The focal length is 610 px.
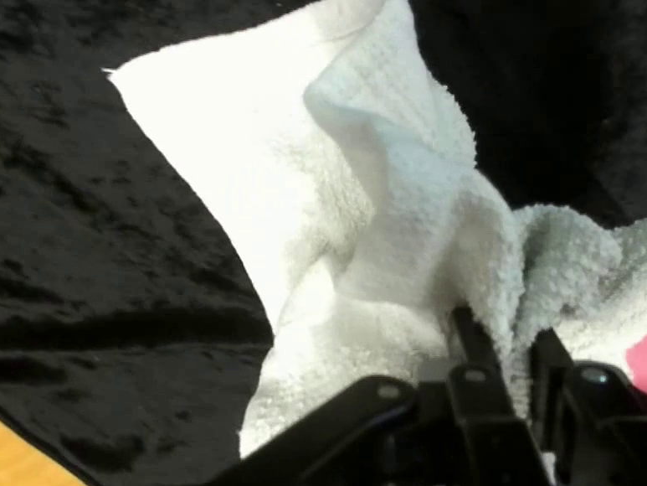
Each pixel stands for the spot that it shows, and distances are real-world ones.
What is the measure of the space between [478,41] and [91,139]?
0.581 ft

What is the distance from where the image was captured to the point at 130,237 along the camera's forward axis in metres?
0.32

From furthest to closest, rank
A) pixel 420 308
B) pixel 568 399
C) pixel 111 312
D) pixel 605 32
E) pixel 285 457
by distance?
pixel 111 312 > pixel 605 32 > pixel 420 308 > pixel 568 399 > pixel 285 457

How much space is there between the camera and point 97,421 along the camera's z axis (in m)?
0.38

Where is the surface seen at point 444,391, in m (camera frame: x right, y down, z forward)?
(0.025, 0.030, 0.123)

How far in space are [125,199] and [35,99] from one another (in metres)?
0.06

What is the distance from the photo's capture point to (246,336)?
0.34 metres

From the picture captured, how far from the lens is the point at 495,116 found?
26.9 cm

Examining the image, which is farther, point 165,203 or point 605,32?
point 165,203

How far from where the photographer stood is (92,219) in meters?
0.31

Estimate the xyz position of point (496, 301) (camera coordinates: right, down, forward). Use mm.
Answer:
(42, 14, 146)

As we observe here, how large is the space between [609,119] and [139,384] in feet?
0.94

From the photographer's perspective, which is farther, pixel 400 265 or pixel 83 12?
pixel 83 12

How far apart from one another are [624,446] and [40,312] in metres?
0.32

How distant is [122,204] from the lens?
0.31 meters

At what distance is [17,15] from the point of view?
0.880 feet

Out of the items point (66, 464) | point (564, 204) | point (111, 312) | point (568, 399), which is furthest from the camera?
point (66, 464)

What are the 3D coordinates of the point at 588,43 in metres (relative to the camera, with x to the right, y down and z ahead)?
(0.111, -0.083, 0.250)

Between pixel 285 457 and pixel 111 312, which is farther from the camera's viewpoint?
pixel 111 312

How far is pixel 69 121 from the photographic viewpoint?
28.9 centimetres

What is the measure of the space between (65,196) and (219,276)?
8.1 cm

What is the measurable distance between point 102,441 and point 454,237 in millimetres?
307

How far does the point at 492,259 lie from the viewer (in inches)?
5.95
